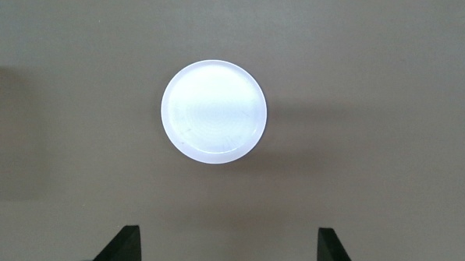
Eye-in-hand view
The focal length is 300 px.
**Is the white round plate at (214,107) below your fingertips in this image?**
no

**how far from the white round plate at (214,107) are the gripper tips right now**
38.9 cm

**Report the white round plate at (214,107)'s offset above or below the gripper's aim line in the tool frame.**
4.7 cm up

